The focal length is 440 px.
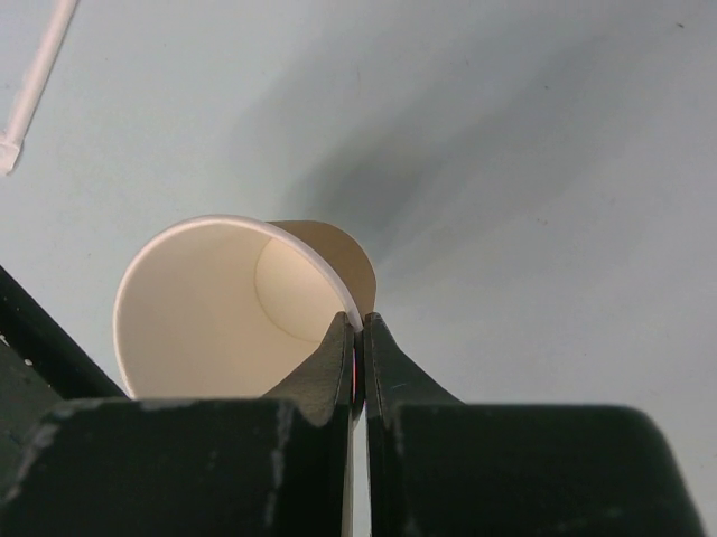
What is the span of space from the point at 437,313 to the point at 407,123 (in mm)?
107

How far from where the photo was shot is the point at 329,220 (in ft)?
0.813

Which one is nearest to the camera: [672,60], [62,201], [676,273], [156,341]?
[156,341]

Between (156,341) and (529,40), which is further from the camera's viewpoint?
(529,40)

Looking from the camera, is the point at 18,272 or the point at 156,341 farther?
the point at 18,272

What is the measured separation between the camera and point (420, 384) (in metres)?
0.086

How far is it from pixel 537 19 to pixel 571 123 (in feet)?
0.169

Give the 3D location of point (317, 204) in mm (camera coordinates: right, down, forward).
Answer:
(-26, -38, 246)

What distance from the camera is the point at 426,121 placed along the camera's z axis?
22.5cm

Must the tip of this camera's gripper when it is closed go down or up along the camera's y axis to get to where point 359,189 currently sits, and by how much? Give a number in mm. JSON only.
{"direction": "up", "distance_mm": 62}

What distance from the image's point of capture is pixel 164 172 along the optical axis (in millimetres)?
254

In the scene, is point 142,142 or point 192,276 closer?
point 192,276

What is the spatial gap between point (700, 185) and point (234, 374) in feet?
0.783

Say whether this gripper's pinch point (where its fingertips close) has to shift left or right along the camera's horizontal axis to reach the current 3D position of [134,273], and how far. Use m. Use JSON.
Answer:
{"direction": "left", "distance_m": 0.072}

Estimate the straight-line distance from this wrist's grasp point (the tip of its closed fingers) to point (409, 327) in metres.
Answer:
0.115

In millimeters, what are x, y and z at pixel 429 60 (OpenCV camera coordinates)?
(33, -105, 217)

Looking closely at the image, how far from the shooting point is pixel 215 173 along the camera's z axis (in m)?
0.250

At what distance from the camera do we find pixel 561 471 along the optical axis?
3.1 centimetres

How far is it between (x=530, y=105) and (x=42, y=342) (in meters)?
0.347

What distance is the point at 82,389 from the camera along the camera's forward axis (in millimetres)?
310

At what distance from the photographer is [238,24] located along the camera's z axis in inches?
8.84

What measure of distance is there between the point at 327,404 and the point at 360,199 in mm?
178

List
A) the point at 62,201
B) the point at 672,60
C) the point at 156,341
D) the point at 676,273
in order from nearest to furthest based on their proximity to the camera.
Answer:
the point at 156,341 < the point at 672,60 < the point at 676,273 < the point at 62,201

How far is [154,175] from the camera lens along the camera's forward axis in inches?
10.03

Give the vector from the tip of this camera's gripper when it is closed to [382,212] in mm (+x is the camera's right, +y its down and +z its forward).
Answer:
(12, -50, 93)

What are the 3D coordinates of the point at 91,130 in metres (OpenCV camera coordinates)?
(-0.159, -0.082, 0.253)

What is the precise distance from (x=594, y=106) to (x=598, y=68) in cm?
1.7
